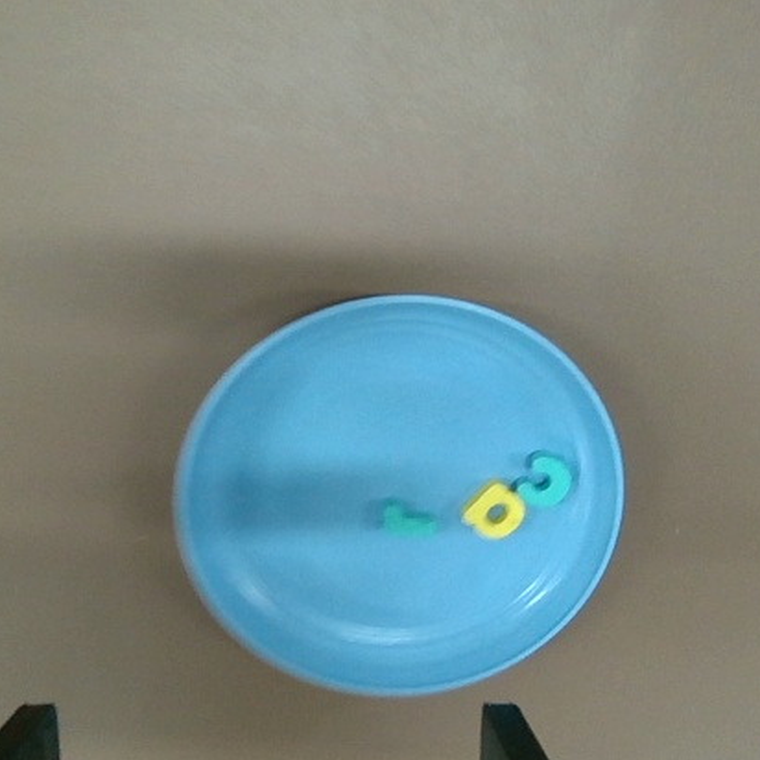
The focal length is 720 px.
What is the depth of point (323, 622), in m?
0.356
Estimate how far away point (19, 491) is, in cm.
34.3
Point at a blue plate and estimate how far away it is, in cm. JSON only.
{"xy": [338, 458], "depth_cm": 33.1}
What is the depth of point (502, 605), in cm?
35.1
